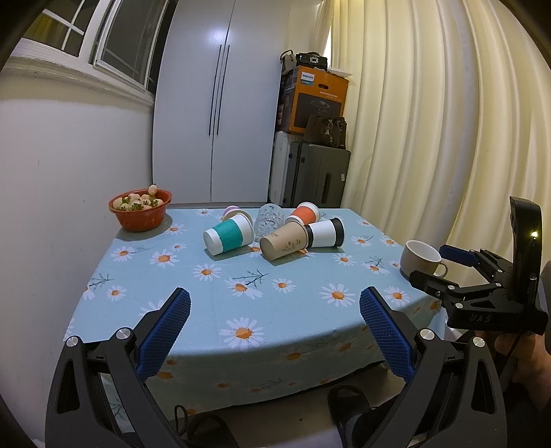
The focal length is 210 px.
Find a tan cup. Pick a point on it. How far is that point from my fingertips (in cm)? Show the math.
Where the fingertips would meet: at (275, 286), depth ≈ 13.1 cm
Tan cup: at (289, 238), depth ≈ 43.8 cm
Forward = object depth − fingertip depth = 43.8 − 13.1 = 30.7 cm
Right of the fingertips ≈ 2.8 cm
Down from the fingertips ≈ -1.8 cm
Straight-line distance = √(forward² + right² + down²) = √(30.7² + 2.8² + (-1.8)²) = 30.9 cm
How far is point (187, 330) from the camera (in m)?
0.26
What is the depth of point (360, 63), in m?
1.13
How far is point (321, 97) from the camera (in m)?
1.34
